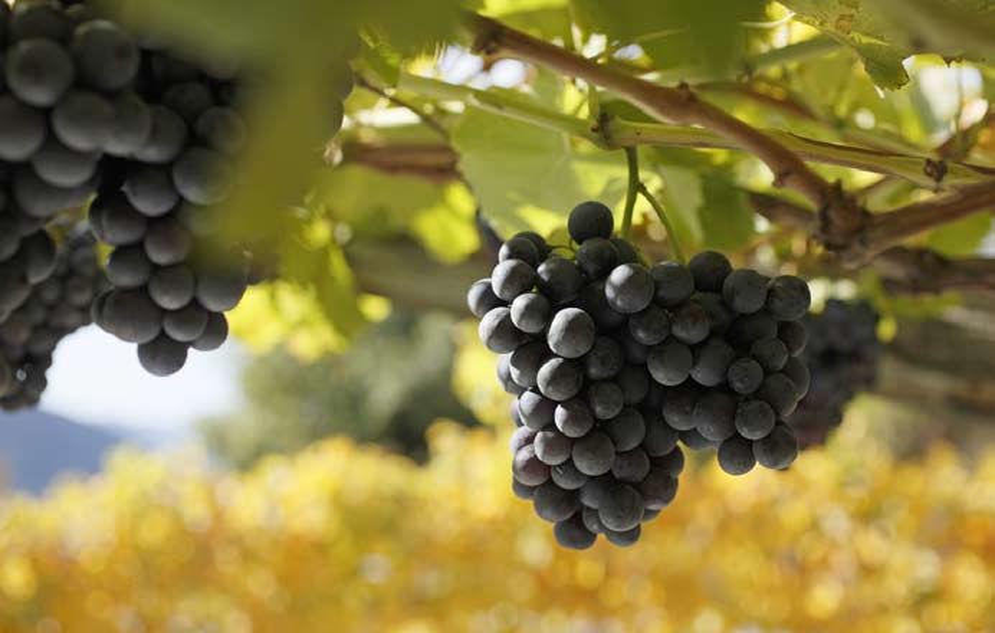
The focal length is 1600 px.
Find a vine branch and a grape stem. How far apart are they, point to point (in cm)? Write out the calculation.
Vine branch: at (682, 114), depth ≈ 51.8 cm
Grape stem: at (631, 190), depth ≈ 53.4 cm
Offset in the image plane ≈ 2.8 cm
Depth offset = 53.4 - 51.8 = 1.6 cm
Distance = sqrt(offset in the image plane^2 + depth offset^2) = sqrt(2.8^2 + 1.6^2) = 3.2 cm
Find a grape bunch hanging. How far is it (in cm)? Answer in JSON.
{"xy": [634, 371], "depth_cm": 49.0}
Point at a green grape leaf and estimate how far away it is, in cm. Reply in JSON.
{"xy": [529, 171], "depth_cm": 63.7}
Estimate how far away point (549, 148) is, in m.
0.63
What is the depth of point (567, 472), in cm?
49.8
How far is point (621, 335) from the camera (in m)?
0.49
